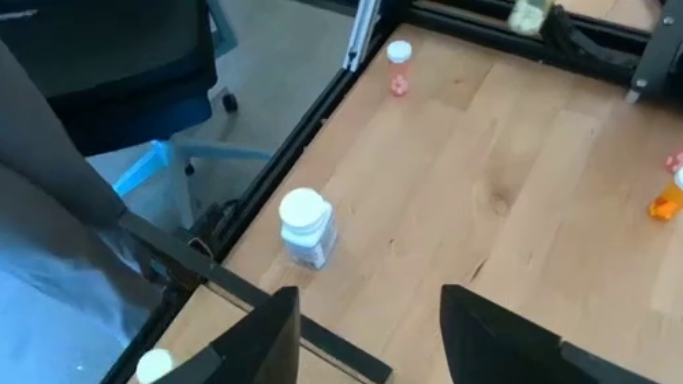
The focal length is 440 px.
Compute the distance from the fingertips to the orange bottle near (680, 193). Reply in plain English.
It measures 412 mm.

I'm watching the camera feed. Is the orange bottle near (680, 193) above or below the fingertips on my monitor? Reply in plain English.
The orange bottle near (680, 193) appears above the fingertips in the camera image.

